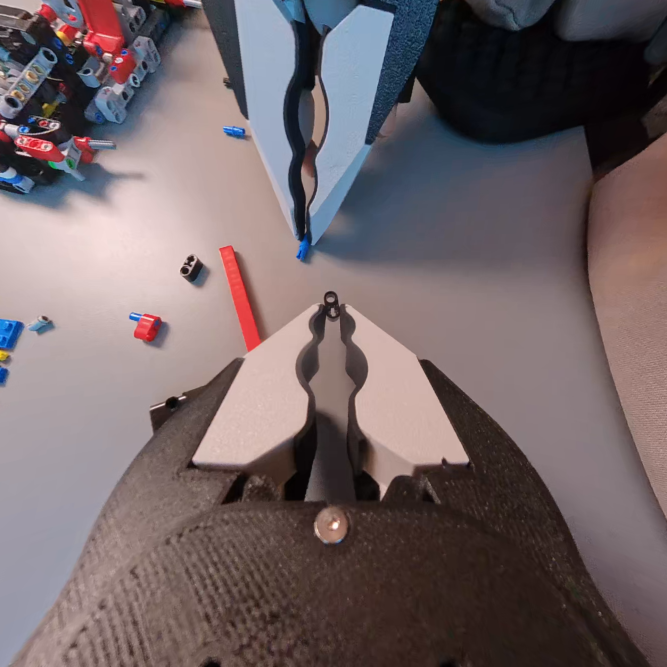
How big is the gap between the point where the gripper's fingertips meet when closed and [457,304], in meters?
0.078

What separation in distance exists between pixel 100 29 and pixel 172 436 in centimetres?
30.0

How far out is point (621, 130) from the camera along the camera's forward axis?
0.685 ft

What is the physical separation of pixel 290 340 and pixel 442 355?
0.098 metres

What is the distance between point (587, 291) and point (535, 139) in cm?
12.1

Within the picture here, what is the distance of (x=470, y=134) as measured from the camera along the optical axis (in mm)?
199

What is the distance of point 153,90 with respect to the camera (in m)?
0.216

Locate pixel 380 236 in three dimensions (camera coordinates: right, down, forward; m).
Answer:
(0.031, -0.064, 0.184)

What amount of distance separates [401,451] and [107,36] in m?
0.325

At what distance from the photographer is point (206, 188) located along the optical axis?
0.632 feet

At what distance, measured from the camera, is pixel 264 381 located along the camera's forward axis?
0.283 feet

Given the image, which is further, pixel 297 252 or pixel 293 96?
pixel 297 252

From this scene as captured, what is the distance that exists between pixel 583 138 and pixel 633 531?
0.827ft

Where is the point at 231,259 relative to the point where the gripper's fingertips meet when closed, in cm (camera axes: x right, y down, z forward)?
(-6.2, -3.1, 1.8)

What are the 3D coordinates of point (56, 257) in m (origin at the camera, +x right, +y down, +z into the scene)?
(-0.176, -0.048, 0.177)

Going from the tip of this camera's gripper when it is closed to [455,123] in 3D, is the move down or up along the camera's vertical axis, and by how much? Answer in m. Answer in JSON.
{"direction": "up", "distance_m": 0.135}

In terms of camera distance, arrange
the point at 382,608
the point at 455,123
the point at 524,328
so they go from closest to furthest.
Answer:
the point at 382,608 → the point at 524,328 → the point at 455,123

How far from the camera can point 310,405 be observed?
0.258 ft

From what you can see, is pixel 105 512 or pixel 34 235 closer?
pixel 105 512

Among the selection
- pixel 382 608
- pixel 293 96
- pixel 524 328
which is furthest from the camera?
pixel 524 328

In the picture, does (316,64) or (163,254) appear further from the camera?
(163,254)

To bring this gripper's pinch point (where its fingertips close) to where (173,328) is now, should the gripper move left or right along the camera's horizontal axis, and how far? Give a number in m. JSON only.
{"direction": "left", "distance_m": 0.095}

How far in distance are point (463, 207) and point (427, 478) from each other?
18.6 centimetres

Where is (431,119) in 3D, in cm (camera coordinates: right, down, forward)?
(7.4, -16.1, 21.0)

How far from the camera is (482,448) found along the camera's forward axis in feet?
0.222

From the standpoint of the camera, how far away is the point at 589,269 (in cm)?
17.1

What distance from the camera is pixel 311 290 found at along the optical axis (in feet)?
0.567
